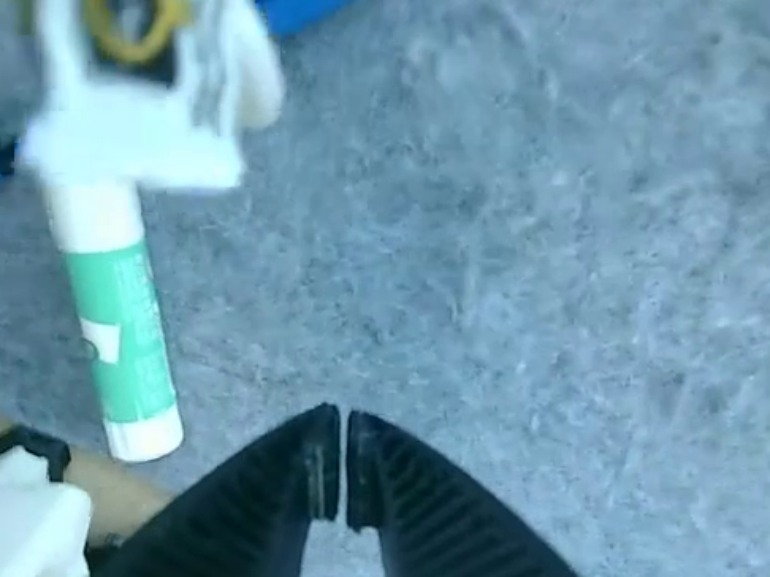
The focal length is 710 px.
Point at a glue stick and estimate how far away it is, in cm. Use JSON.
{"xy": [95, 221], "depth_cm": 18.1}
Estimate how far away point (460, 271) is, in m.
0.188
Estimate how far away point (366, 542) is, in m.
0.224
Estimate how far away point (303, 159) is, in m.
0.178
